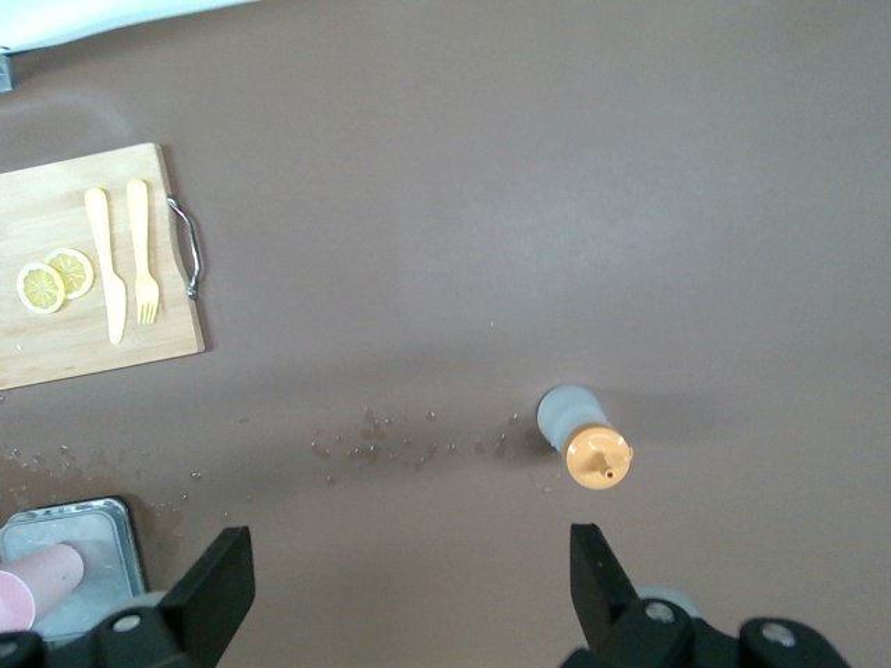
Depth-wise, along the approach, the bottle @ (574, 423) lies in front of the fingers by 32 centimeters.
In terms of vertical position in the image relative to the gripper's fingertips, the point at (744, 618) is further down.
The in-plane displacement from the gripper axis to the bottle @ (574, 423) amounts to 13 centimeters to the right and 6 centimeters down.
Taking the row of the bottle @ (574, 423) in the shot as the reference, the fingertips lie below it.
